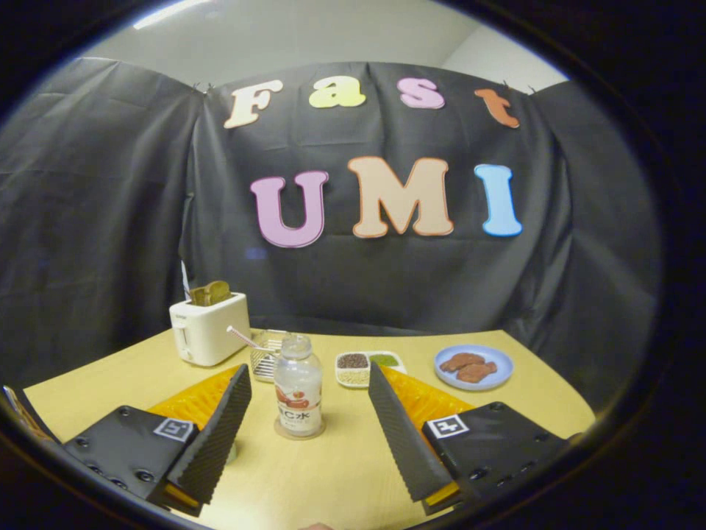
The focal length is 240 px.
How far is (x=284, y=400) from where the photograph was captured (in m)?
0.233

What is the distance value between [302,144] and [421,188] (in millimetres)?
473

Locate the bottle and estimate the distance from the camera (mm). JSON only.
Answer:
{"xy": [298, 389], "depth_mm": 229}

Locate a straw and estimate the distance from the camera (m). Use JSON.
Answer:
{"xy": [241, 336], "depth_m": 0.373}

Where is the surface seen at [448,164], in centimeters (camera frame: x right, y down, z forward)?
(34.2, -39.4, 72.4)

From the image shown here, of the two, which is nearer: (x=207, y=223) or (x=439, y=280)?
(x=439, y=280)

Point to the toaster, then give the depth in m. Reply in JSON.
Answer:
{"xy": [208, 331], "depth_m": 0.435}

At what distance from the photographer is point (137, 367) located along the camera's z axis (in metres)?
0.355

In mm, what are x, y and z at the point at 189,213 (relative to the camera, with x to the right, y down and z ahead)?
(-721, -281, 882)

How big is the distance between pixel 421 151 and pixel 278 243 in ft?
2.106

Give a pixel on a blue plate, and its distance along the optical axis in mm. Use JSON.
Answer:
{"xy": [476, 385], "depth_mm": 350}

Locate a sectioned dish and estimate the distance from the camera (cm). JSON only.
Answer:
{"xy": [363, 363], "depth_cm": 45.0}

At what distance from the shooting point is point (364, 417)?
0.308 meters

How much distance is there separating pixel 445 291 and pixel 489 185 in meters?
0.450

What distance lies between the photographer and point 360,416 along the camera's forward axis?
31.3 centimetres

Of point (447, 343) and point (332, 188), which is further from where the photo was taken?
point (332, 188)

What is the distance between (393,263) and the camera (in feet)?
2.535

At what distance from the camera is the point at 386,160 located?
0.753 m

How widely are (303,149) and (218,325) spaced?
74.6cm

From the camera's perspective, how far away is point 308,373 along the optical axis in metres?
0.235

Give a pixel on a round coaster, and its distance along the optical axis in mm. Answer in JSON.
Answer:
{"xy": [299, 434], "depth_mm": 252}

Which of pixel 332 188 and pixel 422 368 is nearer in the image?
pixel 422 368

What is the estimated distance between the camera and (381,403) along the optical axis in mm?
112
